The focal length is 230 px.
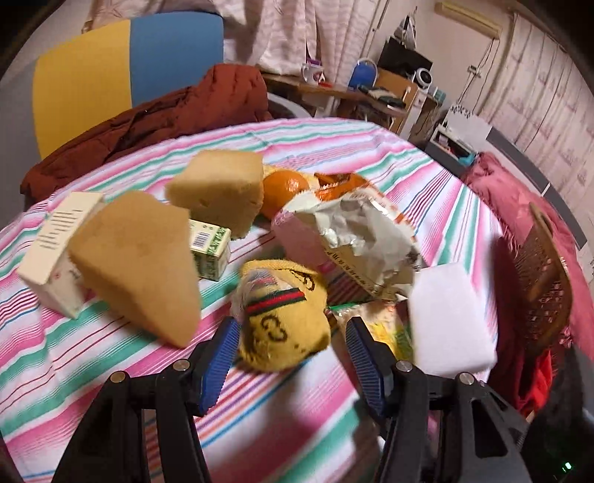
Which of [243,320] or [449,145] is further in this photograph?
[449,145]

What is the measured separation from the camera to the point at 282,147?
1.078 feet

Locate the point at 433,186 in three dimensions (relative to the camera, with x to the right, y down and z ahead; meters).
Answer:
(0.287, -0.151, 0.385)

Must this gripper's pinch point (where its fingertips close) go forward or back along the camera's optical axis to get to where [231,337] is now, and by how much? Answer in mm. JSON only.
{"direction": "back", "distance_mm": 27}

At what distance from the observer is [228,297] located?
0.164 m

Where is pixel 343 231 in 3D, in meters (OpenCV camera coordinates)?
(0.032, -0.018, 0.141)

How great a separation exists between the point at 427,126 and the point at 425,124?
0.045m

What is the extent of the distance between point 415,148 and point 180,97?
74.7cm

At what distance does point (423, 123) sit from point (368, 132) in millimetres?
2152

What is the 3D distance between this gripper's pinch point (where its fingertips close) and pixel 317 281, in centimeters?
3.3

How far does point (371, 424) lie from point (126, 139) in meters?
0.790

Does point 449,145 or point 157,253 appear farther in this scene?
point 449,145

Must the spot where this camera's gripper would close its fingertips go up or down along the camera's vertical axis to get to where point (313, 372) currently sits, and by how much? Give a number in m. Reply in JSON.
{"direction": "down", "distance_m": 0.041}

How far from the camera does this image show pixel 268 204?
7.93 inches

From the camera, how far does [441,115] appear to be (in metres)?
1.806

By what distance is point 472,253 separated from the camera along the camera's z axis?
0.905 feet

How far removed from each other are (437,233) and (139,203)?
0.341 m

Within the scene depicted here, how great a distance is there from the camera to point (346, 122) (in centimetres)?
50.5

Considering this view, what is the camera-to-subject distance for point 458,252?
265mm

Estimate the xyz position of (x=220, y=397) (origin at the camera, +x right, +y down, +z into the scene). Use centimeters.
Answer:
(-4.4, 8.4, 11.7)

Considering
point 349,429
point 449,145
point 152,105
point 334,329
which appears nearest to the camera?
point 349,429

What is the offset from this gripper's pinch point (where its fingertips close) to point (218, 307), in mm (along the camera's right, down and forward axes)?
(-53, -1, 26)

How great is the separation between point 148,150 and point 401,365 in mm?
382

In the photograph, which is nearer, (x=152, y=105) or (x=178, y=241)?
(x=178, y=241)

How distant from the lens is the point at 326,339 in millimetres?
131

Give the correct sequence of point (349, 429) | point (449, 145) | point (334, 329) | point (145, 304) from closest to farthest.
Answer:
point (145, 304) < point (349, 429) < point (334, 329) < point (449, 145)

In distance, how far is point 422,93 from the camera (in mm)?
1381
